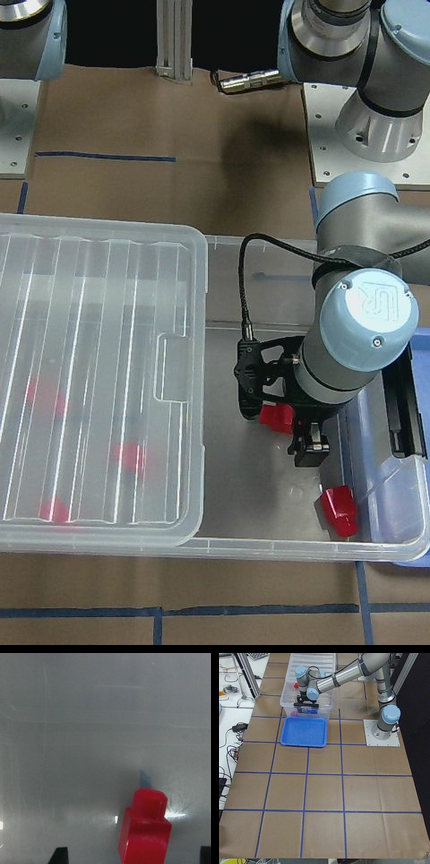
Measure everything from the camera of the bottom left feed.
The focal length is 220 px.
Prompt: Is the red block @ (144, 834) higher or lower than the gripper's aim point in the wrist camera, and by what distance in cm? Tell me briefly.
Response: 1.0 cm up relative to the gripper axis.

Prompt: State the lateral offset of the red block @ (144, 834) with respect to the gripper tips. Answer in cm. Tell me briefly.
Response: Roughly 0.7 cm right for the red block @ (144, 834).

Prompt: Along the line the hand is pointing, how far ahead of the fingertips does the red block @ (144, 834) lie in cm? Tell me briefly.
Response: 0.6 cm along the approach axis.

